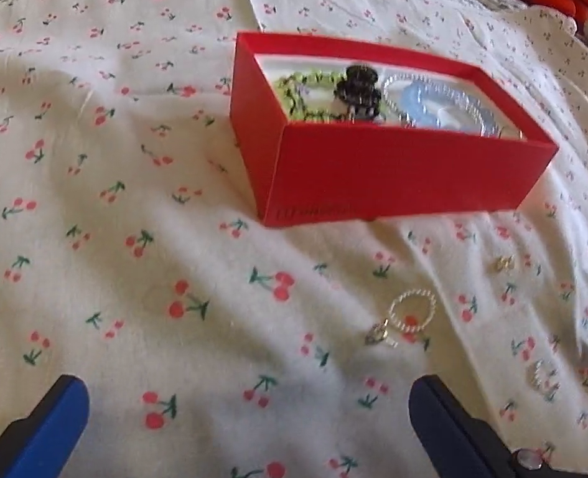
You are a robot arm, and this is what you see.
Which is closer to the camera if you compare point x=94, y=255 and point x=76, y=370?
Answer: point x=76, y=370
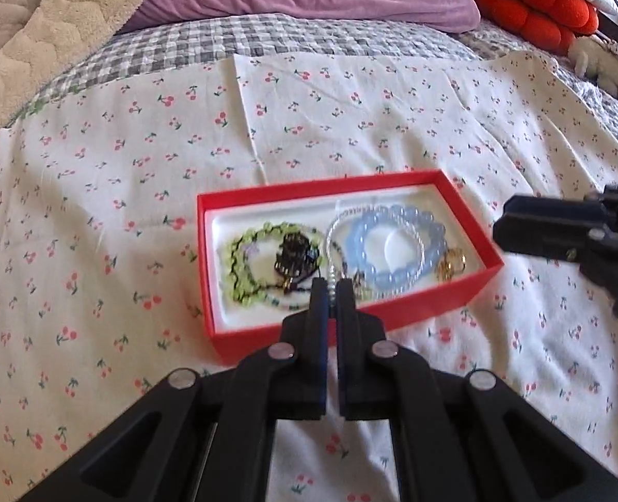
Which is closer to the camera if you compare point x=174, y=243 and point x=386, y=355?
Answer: point x=386, y=355
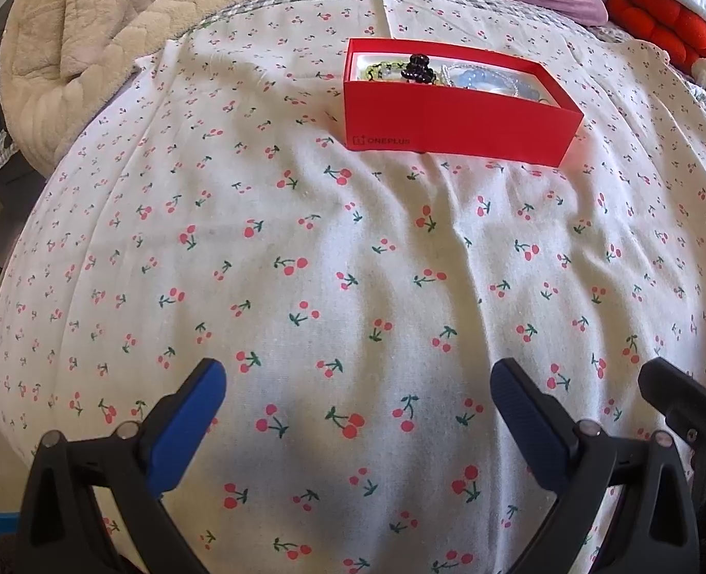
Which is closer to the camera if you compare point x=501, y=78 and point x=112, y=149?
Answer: point x=501, y=78
